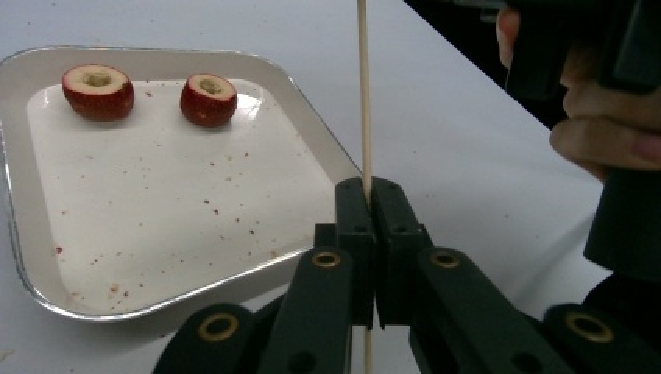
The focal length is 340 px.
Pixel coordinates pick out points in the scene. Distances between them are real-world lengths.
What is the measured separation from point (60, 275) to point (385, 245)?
0.402 ft

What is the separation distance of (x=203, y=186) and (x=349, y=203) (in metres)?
0.11

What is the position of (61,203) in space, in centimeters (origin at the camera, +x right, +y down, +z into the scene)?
(-11.2, 0.7, 13.9)

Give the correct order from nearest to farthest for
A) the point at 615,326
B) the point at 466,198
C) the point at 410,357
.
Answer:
the point at 615,326 < the point at 410,357 < the point at 466,198

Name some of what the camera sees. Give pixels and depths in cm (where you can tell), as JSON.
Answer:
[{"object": "thin wooden skewer", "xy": [362, 94]}, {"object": "white foil-rimmed tray", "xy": [167, 257], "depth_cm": 14.1}]

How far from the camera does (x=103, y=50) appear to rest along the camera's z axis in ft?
0.60

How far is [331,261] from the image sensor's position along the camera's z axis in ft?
0.23

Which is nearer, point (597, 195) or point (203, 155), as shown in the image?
point (203, 155)

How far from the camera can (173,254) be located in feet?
0.47

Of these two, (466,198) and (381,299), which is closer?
(381,299)

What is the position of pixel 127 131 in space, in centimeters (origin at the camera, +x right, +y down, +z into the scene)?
(-10.5, -2.9, 17.3)

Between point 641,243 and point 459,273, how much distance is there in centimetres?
8.8

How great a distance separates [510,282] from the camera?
21.2 cm

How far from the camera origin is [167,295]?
132mm

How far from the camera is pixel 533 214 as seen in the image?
274 mm

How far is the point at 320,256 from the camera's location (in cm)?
7.1

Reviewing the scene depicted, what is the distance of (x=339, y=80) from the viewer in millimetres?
294

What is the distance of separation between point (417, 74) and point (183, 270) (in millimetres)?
313
